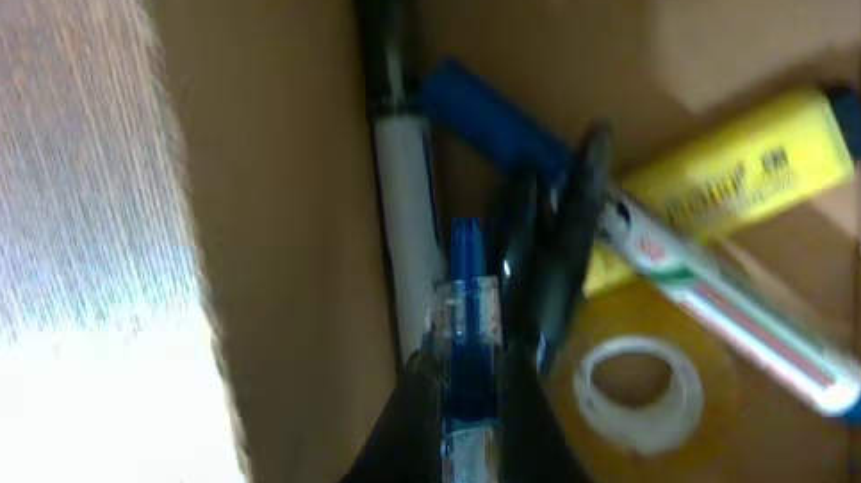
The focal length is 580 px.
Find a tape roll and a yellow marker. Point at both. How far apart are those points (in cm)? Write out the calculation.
Tape roll: pixel (644, 444), depth ≈ 17.9 cm
Yellow marker: pixel (783, 155), depth ≈ 14.1 cm
Offset in the image plane ≈ 9.2 cm
Depth offset = 17.9 − 14.1 = 3.8 cm
Straight-line distance = √(offset in the image plane² + depth offset²) = √(9.2² + 3.8²) = 10.0 cm
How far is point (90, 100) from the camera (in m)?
0.169
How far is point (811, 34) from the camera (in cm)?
15.4
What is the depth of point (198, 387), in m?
0.188
